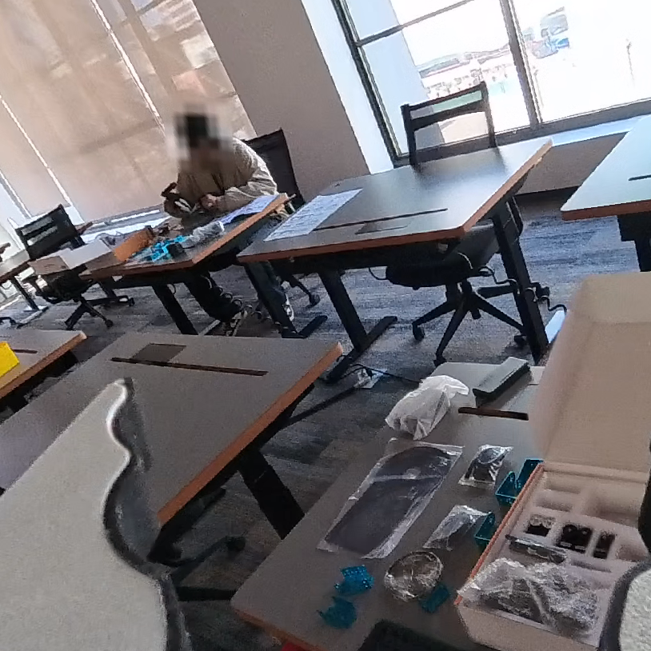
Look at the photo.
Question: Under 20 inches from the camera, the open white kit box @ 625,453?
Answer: no

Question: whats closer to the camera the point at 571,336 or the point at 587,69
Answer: The nearer to the camera, of the point at 571,336 and the point at 587,69, is the point at 571,336.

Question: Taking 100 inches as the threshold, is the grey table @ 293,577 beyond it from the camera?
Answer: no

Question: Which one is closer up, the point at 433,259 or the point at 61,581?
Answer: Of the point at 433,259 and the point at 61,581, the one in front from the camera's view is the point at 61,581.

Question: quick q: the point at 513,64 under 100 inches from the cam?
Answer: no

